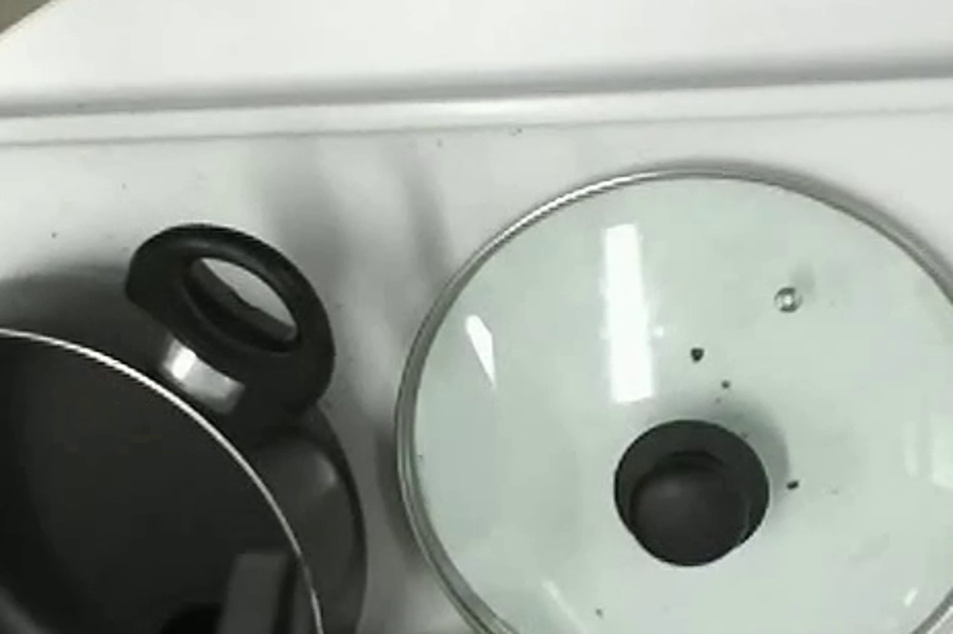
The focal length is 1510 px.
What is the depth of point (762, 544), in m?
0.63
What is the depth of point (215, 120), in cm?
59.2
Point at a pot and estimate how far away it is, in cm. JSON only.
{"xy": [38, 466], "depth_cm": 70.7}
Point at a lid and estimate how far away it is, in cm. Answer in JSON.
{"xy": [704, 400], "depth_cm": 61.5}
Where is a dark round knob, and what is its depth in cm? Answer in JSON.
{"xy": [696, 486], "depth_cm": 57.5}
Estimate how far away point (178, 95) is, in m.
0.61
